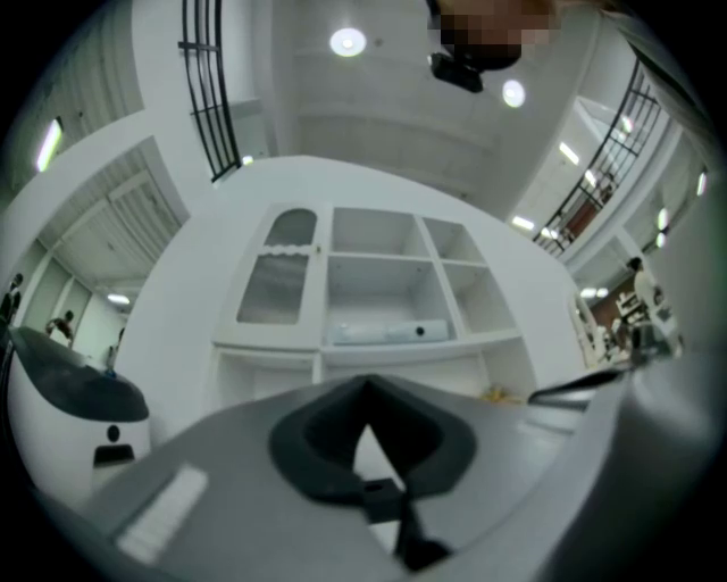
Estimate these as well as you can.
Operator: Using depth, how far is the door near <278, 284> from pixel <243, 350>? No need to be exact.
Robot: Best guess: 20 centimetres.
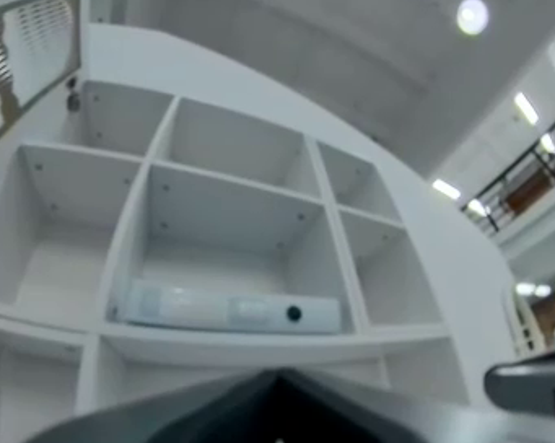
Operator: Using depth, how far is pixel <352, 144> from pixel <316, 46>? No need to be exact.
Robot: Best guess: 389 centimetres.
